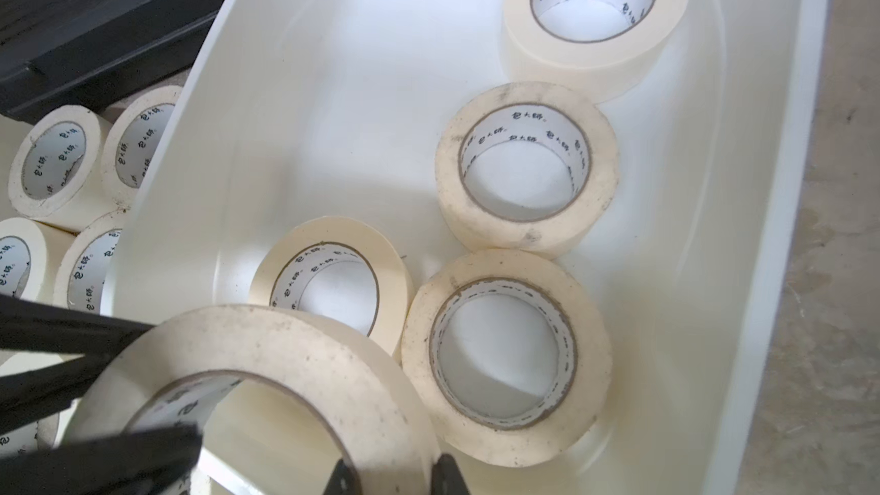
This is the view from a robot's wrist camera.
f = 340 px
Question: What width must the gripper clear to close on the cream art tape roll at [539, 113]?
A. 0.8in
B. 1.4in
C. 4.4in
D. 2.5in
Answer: C

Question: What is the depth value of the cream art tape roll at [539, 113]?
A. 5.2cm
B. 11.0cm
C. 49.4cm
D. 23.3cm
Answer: D

